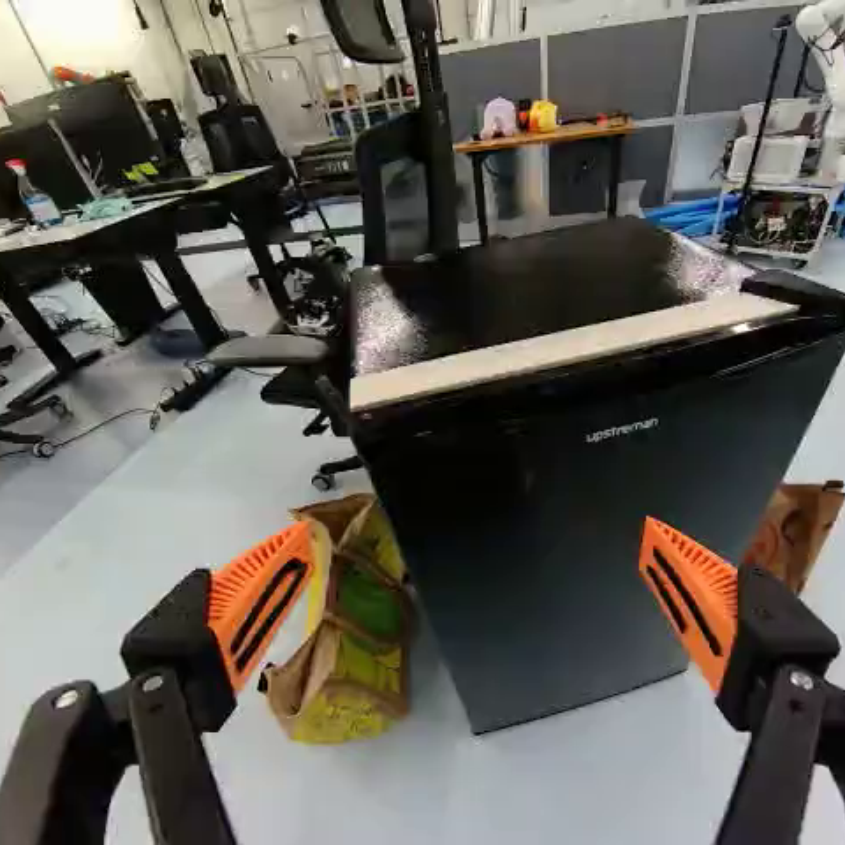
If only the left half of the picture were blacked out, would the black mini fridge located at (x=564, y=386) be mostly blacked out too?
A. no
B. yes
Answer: A
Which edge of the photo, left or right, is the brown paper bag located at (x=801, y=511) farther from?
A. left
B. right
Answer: A
